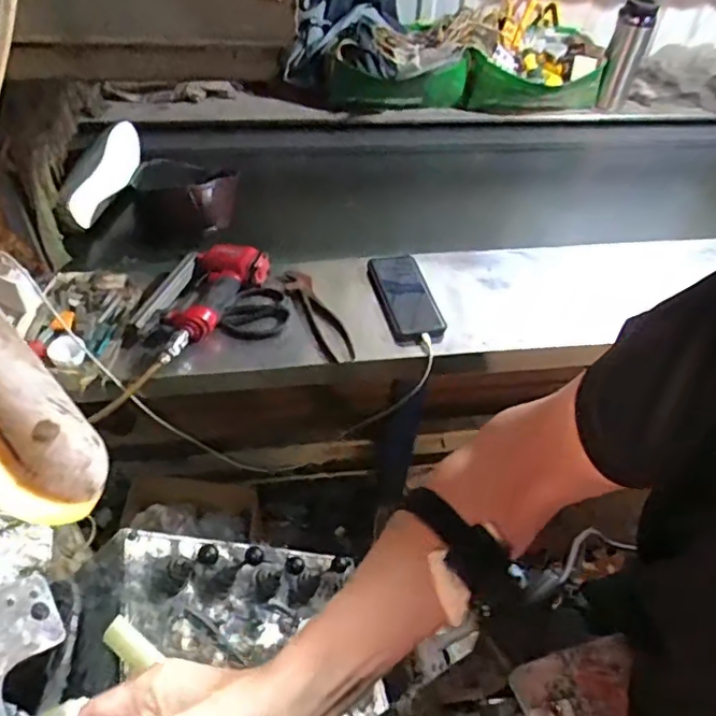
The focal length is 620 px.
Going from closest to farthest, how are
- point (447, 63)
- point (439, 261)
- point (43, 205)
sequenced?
point (43, 205), point (439, 261), point (447, 63)

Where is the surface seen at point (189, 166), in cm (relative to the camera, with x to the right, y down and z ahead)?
(-33.5, -38.2, 123.3)

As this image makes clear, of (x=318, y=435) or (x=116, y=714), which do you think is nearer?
(x=116, y=714)

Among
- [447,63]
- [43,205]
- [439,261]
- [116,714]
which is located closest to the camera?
[116,714]

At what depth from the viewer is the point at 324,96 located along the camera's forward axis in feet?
4.763

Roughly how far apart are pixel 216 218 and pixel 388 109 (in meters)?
0.546

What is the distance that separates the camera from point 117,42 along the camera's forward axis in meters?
0.764

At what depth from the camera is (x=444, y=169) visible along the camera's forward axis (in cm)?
135.5

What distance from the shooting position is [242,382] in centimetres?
94.2

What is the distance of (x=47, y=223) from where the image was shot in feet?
3.173

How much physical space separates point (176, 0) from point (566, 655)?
78.5 cm

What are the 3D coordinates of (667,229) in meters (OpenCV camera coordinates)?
(0.706, -0.293, 1.414)

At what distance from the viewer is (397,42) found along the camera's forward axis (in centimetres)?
137.2

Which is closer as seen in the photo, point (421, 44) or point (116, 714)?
point (116, 714)

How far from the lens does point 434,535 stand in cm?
44.0

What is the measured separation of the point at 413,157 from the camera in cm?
135.1

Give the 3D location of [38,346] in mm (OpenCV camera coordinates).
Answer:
(-456, -16, 884)

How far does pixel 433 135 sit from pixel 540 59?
0.311 meters

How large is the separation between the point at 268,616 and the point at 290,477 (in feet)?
2.629

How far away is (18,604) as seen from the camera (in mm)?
375

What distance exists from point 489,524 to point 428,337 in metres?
0.548

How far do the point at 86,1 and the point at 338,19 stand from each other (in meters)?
0.801
